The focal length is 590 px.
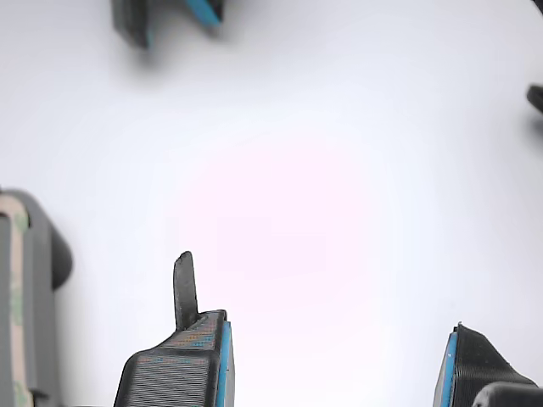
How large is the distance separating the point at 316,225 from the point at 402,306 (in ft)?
0.242

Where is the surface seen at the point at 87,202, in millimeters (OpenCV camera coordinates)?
(-129, -10, 373)

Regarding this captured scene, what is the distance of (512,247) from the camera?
0.352 meters

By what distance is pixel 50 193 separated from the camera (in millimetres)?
378

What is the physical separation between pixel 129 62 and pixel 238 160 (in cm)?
13.4

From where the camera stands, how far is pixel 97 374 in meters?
0.317

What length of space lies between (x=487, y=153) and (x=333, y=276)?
5.73 inches

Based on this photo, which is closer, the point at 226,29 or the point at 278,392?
the point at 278,392

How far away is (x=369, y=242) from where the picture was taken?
35.6cm

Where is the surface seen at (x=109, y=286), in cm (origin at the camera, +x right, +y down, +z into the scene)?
(-10.6, 4.3, 34.5)

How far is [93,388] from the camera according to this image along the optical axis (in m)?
0.313

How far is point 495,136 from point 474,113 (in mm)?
24

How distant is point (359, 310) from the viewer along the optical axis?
1.099ft

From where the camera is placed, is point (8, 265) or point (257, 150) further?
point (257, 150)

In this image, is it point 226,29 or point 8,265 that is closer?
point 8,265

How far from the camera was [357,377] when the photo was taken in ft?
1.034

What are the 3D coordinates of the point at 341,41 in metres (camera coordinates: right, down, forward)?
(0.047, -0.138, 0.439)

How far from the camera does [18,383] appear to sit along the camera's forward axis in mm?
245

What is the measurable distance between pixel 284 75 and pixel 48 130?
0.183 meters

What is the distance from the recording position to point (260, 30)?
0.445 m

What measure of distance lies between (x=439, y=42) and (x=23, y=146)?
13.29 inches
